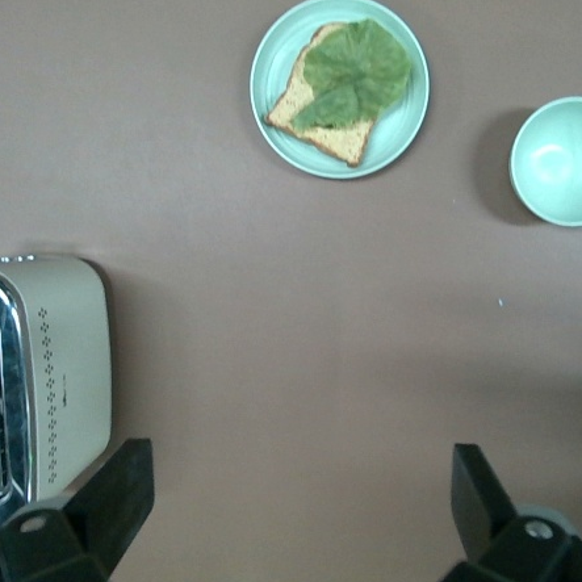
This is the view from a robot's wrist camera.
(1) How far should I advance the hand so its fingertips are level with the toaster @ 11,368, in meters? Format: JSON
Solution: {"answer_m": 0.276}
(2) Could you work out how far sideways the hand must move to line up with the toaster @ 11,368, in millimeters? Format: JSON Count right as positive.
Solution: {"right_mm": -274}
